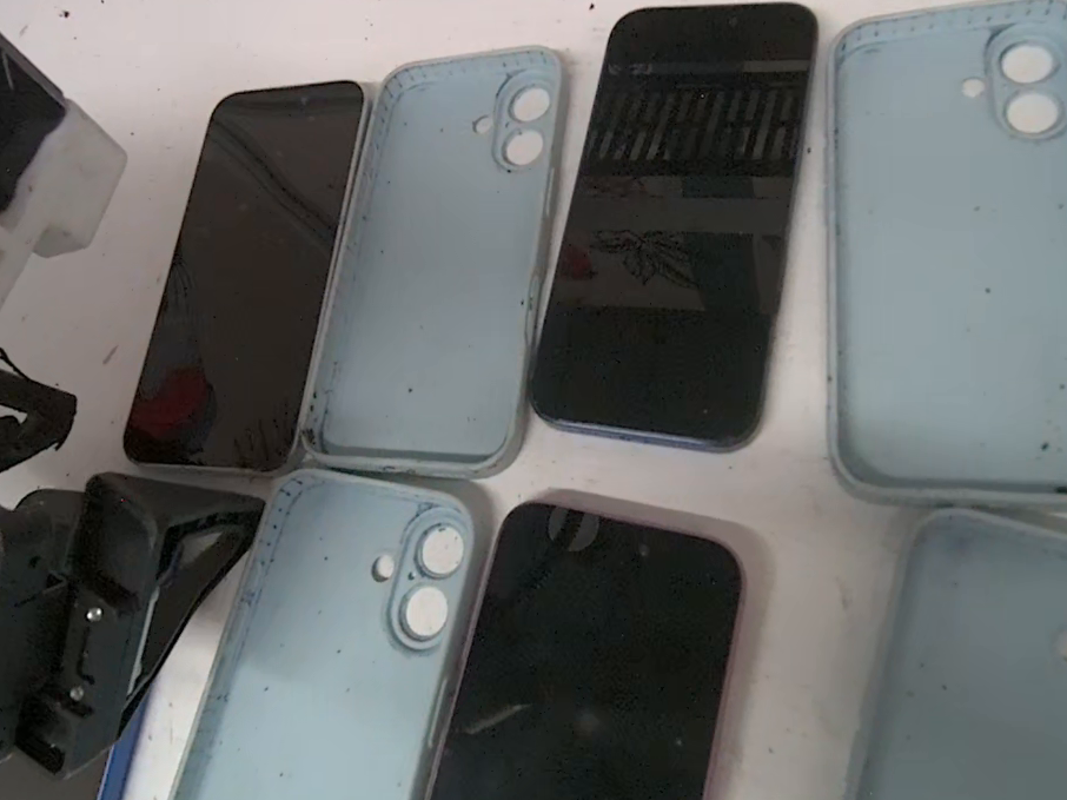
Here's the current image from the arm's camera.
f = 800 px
**Question:** Would the phone case near (982,356) be in the half of this photo touching the neighbouring image if the neighbour went on the left?
[A] no
[B] yes
**Answer:** [A]

**Question:** Would the phone case near (982,356) be cut away before the middle if you cropped the photo bit by bit from its left side?
[A] no
[B] yes
**Answer:** [A]

